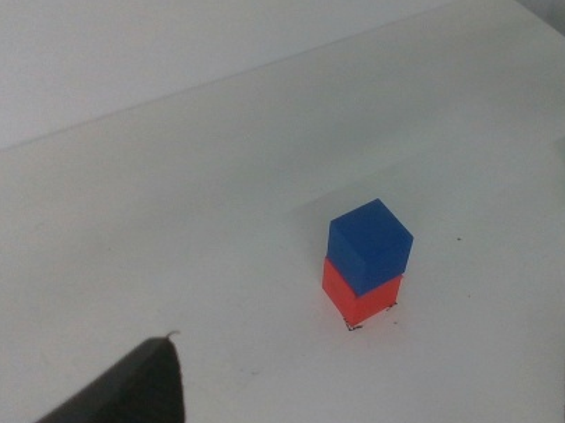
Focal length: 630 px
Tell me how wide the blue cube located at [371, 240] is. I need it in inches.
Around 2.7 in.
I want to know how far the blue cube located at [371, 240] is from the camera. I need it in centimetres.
Around 50.1 cm.
